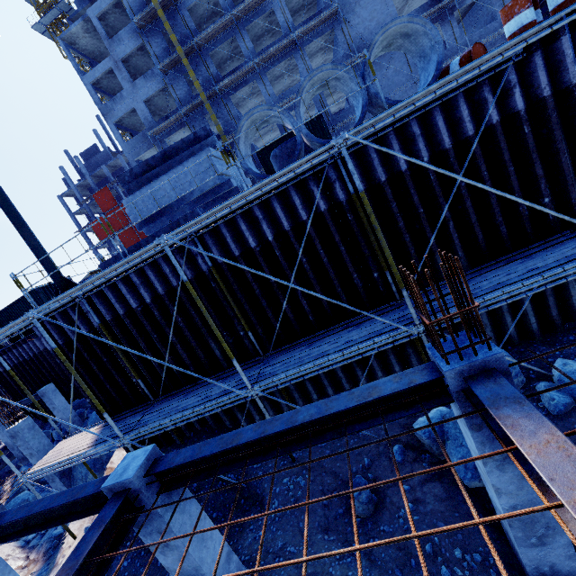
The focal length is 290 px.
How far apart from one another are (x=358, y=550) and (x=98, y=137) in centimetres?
7453

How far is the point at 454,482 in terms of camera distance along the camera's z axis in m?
5.15

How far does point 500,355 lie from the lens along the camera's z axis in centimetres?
298

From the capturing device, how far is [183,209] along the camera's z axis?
10.8 meters

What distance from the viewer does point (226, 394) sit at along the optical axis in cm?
726

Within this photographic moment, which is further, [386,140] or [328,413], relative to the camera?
[386,140]

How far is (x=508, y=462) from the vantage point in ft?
10.9

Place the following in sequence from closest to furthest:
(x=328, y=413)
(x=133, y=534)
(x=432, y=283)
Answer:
(x=432, y=283) < (x=328, y=413) < (x=133, y=534)

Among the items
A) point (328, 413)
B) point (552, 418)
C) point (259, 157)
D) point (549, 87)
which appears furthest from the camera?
point (259, 157)

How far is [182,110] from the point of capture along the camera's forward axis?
2703cm

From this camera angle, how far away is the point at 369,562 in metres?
4.99

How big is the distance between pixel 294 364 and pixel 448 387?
4058 millimetres

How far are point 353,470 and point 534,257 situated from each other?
6075 mm

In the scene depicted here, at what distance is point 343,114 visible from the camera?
2720cm

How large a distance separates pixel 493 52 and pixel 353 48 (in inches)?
1090

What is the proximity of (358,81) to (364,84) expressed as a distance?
50 centimetres

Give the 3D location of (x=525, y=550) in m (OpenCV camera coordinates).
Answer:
(3.03, 3.35, 3.68)

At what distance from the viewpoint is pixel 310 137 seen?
7066 millimetres

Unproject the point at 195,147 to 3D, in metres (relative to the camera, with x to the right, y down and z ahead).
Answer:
(-3.45, -5.26, 10.76)

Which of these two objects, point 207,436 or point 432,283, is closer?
point 432,283

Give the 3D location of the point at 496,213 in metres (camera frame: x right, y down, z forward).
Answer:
(4.79, -1.71, 6.62)

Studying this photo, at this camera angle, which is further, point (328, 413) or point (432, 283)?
point (328, 413)

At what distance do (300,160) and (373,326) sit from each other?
3.99 meters
